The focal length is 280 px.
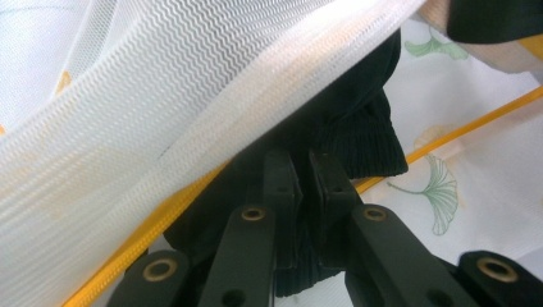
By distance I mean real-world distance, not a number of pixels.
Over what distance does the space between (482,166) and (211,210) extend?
0.670 ft

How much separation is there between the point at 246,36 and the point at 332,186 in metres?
0.05

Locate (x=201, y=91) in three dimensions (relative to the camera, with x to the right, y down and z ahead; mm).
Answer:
(-19, -17, 77)

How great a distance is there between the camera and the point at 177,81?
0.245 ft

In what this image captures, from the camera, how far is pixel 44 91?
12.5 cm

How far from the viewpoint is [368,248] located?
6.0cm

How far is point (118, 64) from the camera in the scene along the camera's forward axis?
0.07 metres

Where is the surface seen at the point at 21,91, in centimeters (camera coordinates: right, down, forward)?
(-11.4, -2.8, 12.6)

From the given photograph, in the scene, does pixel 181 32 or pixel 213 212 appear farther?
pixel 213 212

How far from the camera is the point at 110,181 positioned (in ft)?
0.26

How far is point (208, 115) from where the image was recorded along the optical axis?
0.08 metres

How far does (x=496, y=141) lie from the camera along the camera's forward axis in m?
0.21

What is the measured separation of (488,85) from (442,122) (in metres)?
0.07

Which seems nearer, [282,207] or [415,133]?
[282,207]

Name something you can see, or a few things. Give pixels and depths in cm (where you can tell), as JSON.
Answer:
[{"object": "raised mesh", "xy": [191, 109]}, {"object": "black knit", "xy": [359, 128], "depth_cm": 12.9}]

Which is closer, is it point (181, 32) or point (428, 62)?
point (181, 32)

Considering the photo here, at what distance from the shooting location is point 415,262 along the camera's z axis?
0.174 ft

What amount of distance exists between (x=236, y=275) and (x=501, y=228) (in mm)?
224
